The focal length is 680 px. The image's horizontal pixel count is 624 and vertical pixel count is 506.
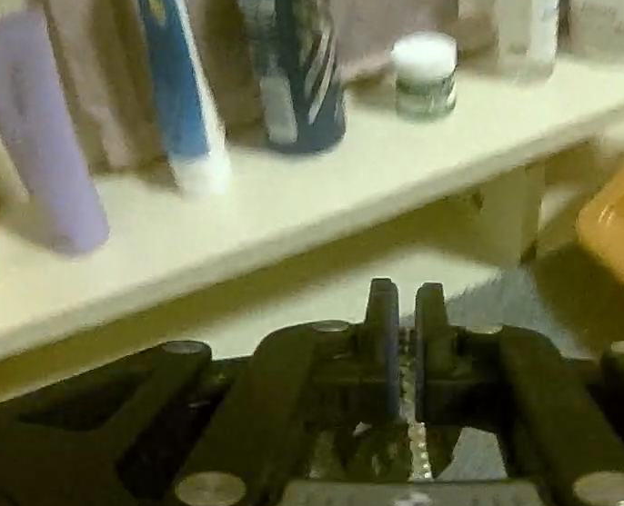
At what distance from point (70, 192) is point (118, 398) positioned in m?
0.208

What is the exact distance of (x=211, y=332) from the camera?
38.7 centimetres

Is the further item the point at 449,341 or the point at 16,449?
the point at 449,341

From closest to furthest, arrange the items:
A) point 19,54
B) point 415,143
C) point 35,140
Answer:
point 19,54
point 35,140
point 415,143

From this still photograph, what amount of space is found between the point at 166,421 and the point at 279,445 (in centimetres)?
1.7

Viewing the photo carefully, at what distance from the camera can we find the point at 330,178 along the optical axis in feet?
1.014

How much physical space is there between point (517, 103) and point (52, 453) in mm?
310

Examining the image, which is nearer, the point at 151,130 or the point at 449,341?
the point at 449,341

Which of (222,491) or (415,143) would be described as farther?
(415,143)

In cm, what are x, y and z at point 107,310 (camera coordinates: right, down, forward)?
(-8.7, 2.6, 28.0)

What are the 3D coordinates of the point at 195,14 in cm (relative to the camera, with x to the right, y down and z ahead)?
(-5.4, -10.5, 28.8)

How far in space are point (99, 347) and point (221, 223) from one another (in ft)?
0.468

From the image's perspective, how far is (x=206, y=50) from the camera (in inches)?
11.84

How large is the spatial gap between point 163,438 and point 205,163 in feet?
0.745

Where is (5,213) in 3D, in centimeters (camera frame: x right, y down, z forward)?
(-15.8, -1.5, 32.6)

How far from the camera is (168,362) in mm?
95

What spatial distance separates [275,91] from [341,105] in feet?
0.116

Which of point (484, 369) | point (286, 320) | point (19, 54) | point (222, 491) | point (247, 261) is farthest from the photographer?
point (286, 320)

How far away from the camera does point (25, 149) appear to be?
257 mm

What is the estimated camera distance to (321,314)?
0.385 metres

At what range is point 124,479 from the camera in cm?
7.1

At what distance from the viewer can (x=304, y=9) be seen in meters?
0.271

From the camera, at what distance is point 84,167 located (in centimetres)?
27.7
